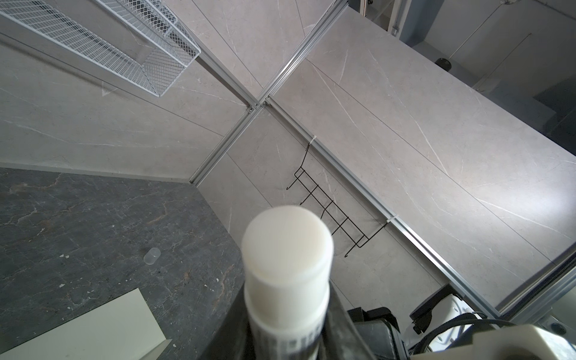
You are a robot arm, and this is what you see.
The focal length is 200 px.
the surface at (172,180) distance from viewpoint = 77.2 cm
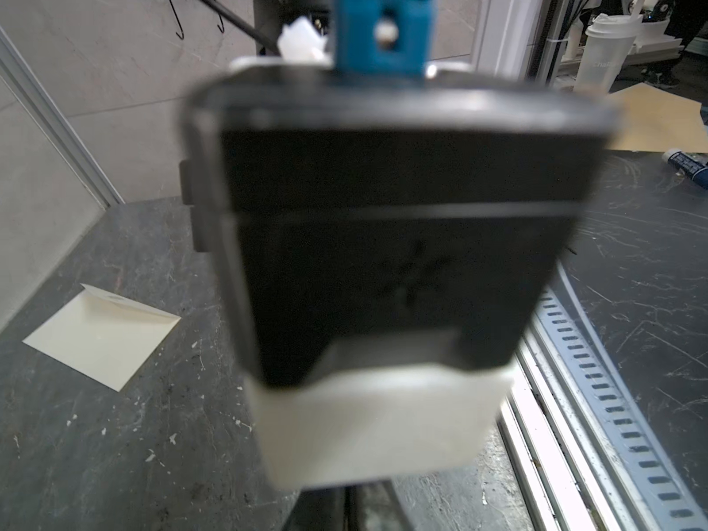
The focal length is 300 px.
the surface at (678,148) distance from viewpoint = 57.2 cm
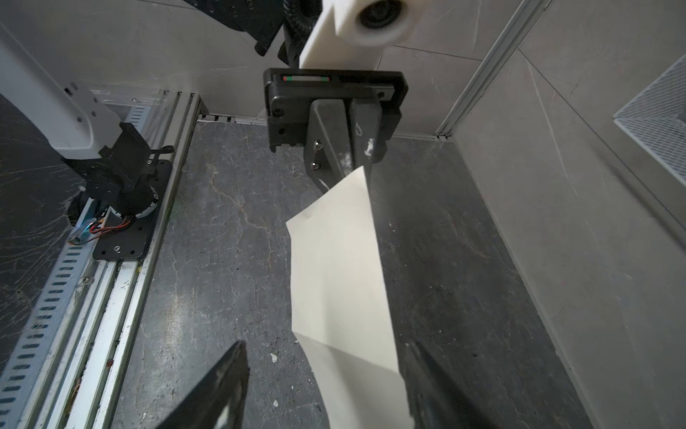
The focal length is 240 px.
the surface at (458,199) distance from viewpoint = 59.5 cm
